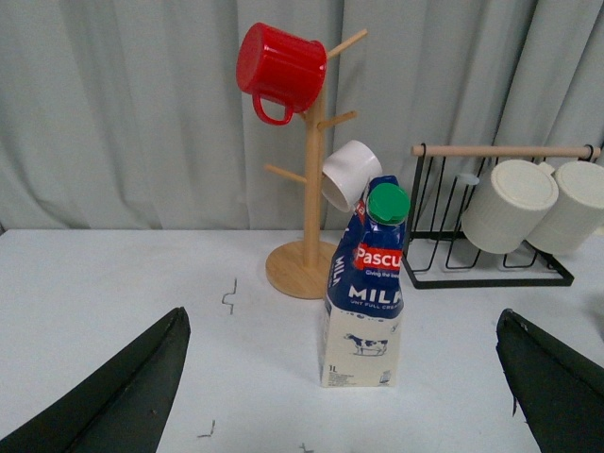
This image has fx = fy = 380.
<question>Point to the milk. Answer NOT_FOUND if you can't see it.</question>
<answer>(367, 293)</answer>
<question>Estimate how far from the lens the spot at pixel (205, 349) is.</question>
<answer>roughly 41.9 centimeters</answer>
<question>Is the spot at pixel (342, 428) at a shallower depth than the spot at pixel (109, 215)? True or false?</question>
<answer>true</answer>
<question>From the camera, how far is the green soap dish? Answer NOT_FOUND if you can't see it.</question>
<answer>NOT_FOUND</answer>
